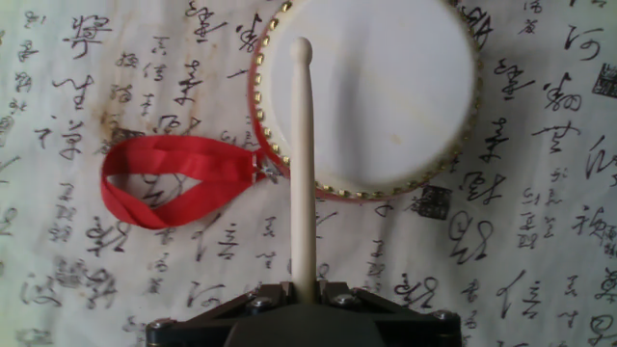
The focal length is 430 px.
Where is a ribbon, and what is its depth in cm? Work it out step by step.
Position in the image: (202, 158)
Edge pixels: (101, 182), (255, 182)
Size in the image = 255 - 101 = 154 px
Physical size: about 13.7 cm
Distance from the camera = focal length * physical size / size in the image = 430 * 13.7 / 154 = 38.3 cm
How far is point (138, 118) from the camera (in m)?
0.413
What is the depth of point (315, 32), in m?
0.300
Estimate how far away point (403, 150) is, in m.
0.306
